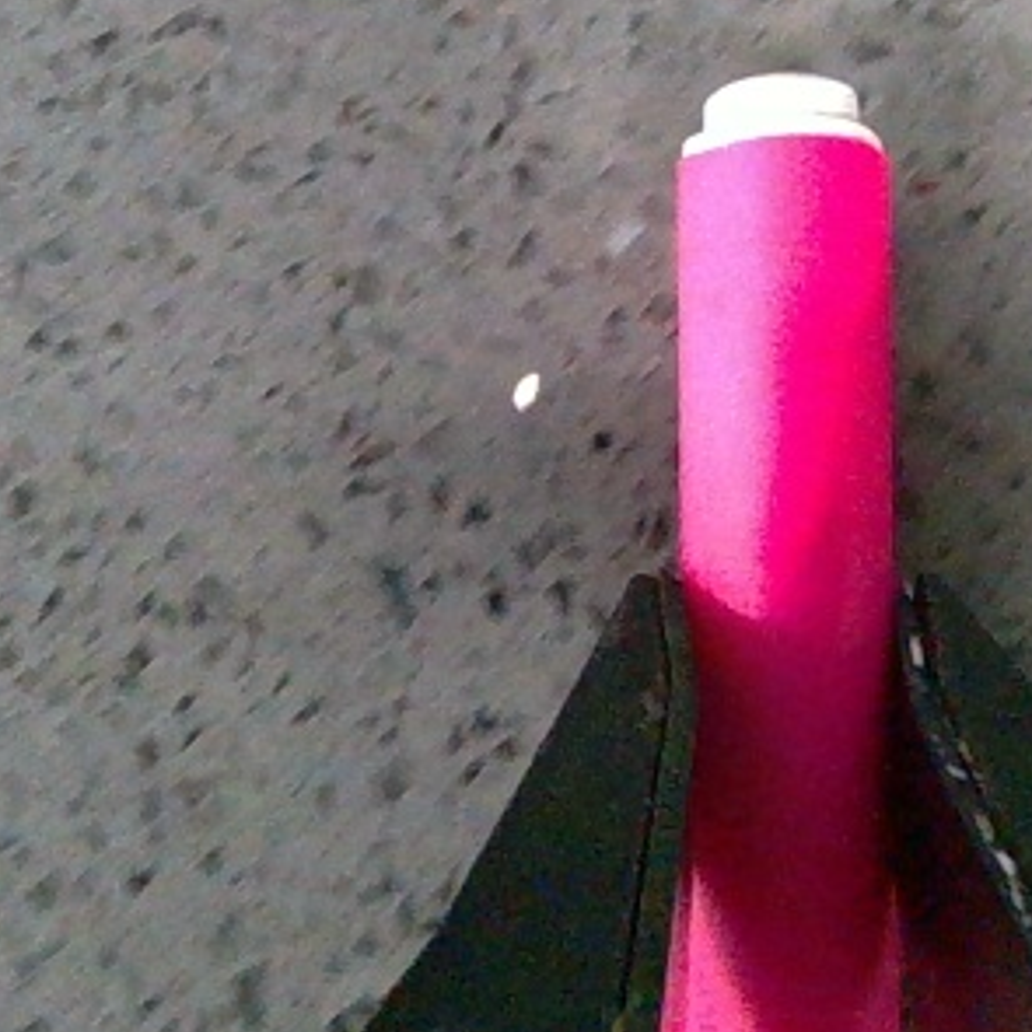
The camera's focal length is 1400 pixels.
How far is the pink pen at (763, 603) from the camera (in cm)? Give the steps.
True size: about 1.3 cm
Edges: (687, 603), (890, 603)
Size in pixels = 890 - 687 = 203 px
Distance = focal length * true size / size in pixels = 1400 * 1.3 / 203 = 9.0 cm
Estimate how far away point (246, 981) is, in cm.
10.7
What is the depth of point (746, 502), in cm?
9.0
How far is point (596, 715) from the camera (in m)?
0.082
